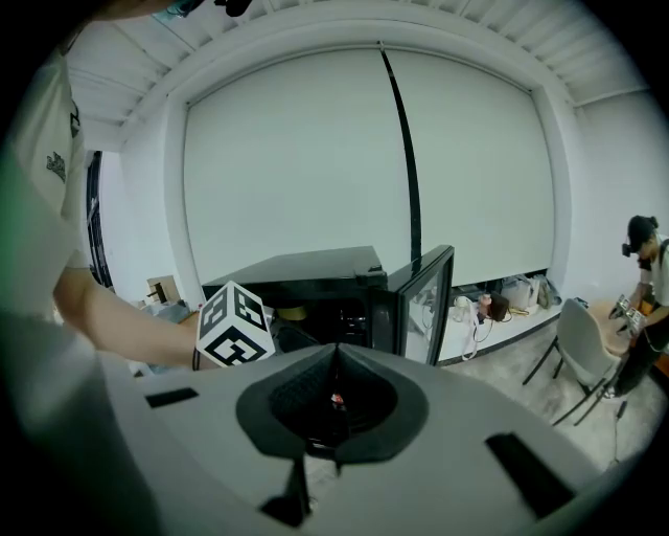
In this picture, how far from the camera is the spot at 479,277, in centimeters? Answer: 100.6 cm
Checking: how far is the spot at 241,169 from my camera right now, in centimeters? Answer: 92.0 cm
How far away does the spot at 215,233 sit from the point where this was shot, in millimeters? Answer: 1050 mm
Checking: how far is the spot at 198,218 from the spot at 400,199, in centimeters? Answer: 155.6 cm
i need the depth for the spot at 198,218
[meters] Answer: 1.023 m
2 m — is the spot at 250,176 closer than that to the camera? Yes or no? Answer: Yes
